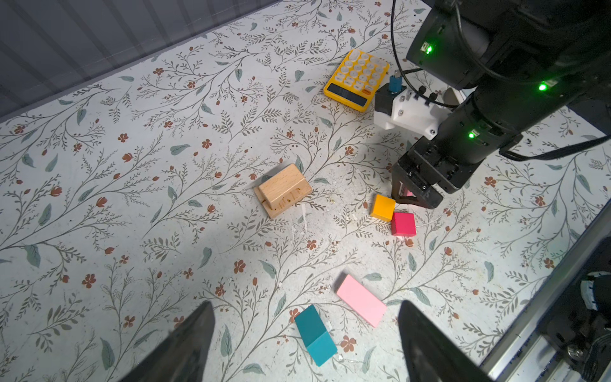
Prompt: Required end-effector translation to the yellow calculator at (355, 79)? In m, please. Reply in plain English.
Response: Estimate: 0.10 m to the right, 0.08 m up and 0.39 m forward.

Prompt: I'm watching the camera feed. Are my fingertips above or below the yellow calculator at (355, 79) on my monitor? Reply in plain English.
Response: In the image, the fingertips are below the yellow calculator at (355, 79).

